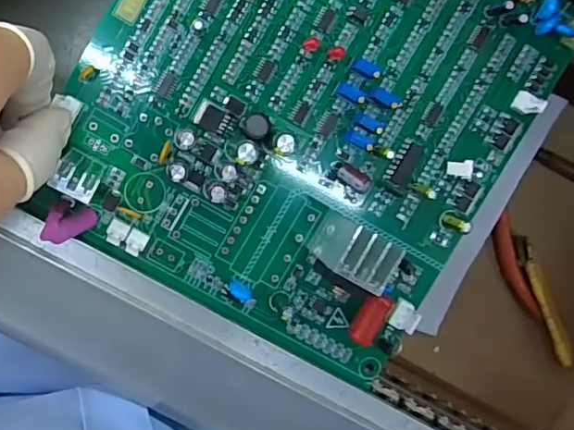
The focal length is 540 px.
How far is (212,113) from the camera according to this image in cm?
21.8

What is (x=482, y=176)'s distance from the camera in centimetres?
25.0

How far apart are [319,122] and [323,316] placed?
8.5cm

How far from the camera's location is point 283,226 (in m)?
0.237

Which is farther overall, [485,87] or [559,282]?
[559,282]

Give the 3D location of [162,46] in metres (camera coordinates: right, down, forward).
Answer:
(-0.051, -0.069, 0.209)

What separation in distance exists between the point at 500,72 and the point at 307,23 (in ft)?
0.288

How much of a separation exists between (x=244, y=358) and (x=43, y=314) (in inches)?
3.36

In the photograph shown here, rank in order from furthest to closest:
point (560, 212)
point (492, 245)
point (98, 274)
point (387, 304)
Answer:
point (560, 212) → point (492, 245) → point (387, 304) → point (98, 274)

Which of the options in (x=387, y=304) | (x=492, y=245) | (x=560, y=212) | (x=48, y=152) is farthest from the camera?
(x=560, y=212)

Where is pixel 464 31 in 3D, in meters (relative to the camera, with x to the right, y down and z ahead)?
(0.075, -0.079, 0.236)

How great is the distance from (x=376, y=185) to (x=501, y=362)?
217 millimetres

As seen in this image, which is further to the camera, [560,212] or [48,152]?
[560,212]

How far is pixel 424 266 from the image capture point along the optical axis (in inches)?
9.98

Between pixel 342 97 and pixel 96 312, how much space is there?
135 mm

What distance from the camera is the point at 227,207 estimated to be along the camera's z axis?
0.229 metres

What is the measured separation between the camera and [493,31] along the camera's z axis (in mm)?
239

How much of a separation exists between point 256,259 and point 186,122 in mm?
66

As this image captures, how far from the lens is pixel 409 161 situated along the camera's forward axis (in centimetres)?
24.0

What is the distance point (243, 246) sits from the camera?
0.234m

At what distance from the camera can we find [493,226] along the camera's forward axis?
0.364 m

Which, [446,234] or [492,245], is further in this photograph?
[492,245]

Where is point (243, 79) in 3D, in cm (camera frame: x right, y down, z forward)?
(-1.8, -5.6, 21.9)
